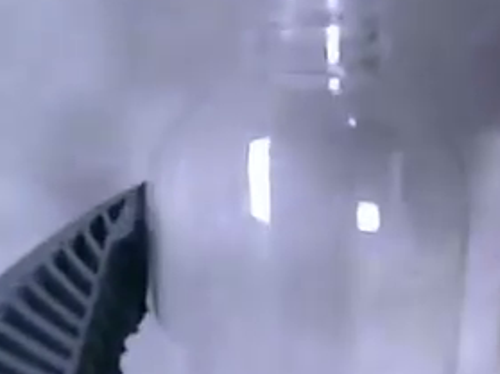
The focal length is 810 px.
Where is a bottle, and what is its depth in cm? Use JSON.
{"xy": [307, 297], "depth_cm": 12.7}
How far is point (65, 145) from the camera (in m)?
0.128
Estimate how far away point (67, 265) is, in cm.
11.1
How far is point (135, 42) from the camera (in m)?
0.122
